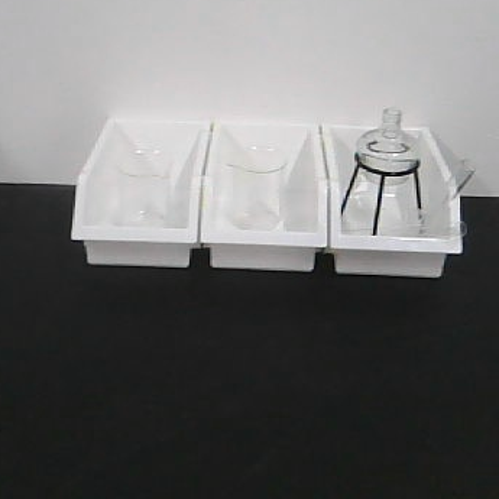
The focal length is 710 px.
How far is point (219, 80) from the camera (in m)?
1.037
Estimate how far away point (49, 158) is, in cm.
110.6
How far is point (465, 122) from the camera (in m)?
1.035
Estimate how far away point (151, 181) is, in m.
1.069
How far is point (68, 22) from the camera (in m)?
1.017
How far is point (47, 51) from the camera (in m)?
1.035
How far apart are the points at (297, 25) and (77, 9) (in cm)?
31.1
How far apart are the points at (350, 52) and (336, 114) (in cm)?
9.4
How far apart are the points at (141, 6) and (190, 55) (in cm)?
9.8
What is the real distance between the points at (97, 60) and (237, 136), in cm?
23.3
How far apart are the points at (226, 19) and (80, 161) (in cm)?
32.0
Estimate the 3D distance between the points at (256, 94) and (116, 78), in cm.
20.8
